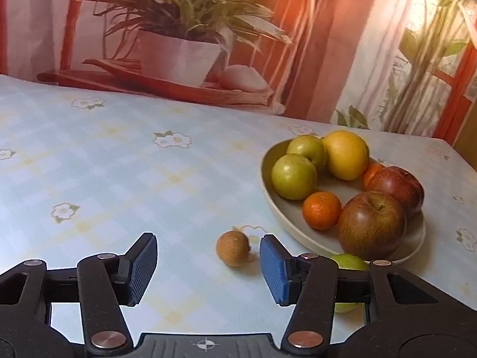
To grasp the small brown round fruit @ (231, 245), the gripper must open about 2.5 centimetres.
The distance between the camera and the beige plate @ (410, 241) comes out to 28.7 centimetres.
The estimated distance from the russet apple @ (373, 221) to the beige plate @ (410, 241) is 8.7 centimetres.
